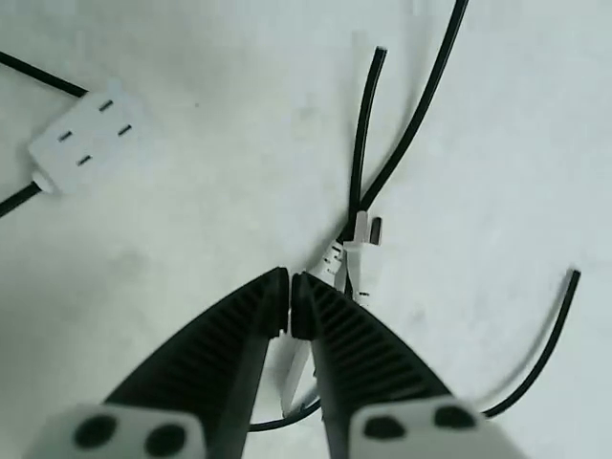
- depth from camera for the white outlet socket near [84, 137]
Answer in mm. No need to be exact.
= 211
- I'd like the distance from the camera to the point at [14, 400]. Answer in mm. No need to be exact.
= 234
- Judging from the image, how far is the point at [14, 400] from the white outlet socket near [84, 137]? Answer in mm. No need to be exact.
= 148
- Need the farther of the point at [198, 150] and the point at [534, 352] from the camera.
= point at [534, 352]
- Distance of the point at [569, 327] from the lens? Answer in mm. No need to be exact.
= 252
- Along the viewing direction, how far away is the point at [400, 284]? Answer in mm. No need to be exact.
= 239
